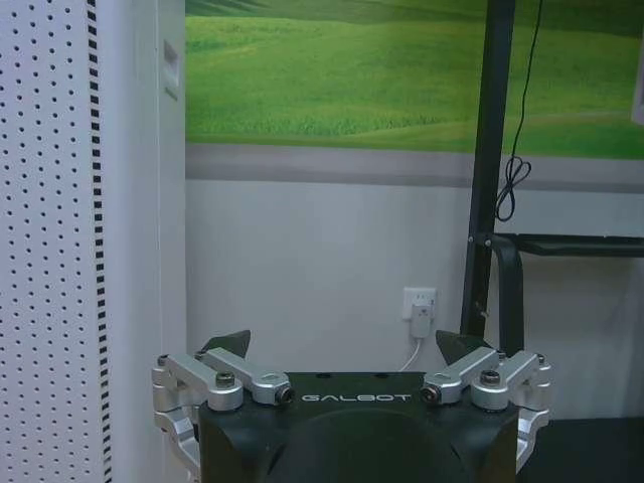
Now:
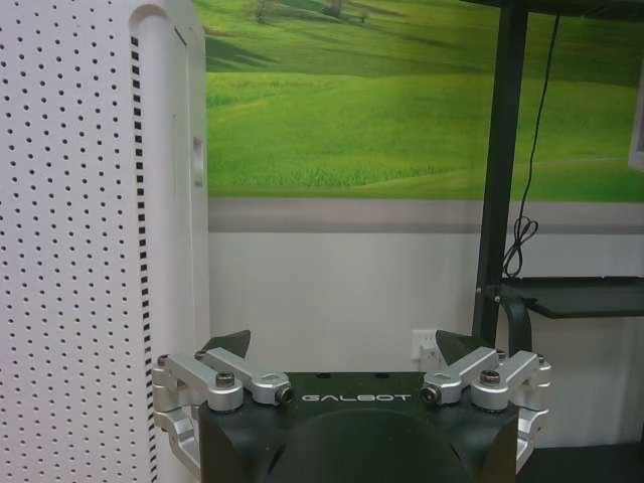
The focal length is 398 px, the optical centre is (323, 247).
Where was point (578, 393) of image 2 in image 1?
[579, 363]
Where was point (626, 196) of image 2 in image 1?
[629, 153]
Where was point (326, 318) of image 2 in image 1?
[314, 272]
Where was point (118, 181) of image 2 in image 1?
[70, 45]
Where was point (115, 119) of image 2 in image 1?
out of view
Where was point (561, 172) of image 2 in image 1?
[560, 126]
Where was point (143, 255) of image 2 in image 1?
[96, 127]
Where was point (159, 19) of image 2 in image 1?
out of view
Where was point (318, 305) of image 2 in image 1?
[306, 258]
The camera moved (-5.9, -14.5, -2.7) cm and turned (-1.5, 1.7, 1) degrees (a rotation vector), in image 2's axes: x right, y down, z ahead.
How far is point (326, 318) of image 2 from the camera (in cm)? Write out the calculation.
In image 1: (314, 272)
Lens distortion: small
Corrected for the turn = (314, 272) rotated by (1.5, -1.7, -1) degrees = (303, 262)
Shift in y = 262 - 318 = -56 px
Pixels from centre = 262 - 247 = 15 px
Depth = (focal length * move down - pixels from centre * move ahead) / shift = (398 * (-14.5) - 15 * (-2.7)) / (-56) = (-5771 - (-40.5)) / (-56) = -5730.5 / (-56) = 102.3 cm
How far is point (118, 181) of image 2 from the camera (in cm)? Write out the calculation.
In image 1: (70, 45)
Lens distortion: small
Corrected for the turn = (70, 45) rotated by (1.5, -1.7, -1) degrees = (46, 32)
Shift in y = 32 - 181 = -149 px
Pixels from centre = 32 - 247 = -215 px
Depth = (focal length * move down - pixels from centre * move ahead) / shift = (398 * (-14.5) - (-215) * (-2.7)) / (-149) = (-5771 - 580.5) / (-149) = -6351.5 / (-149) = 42.6 cm
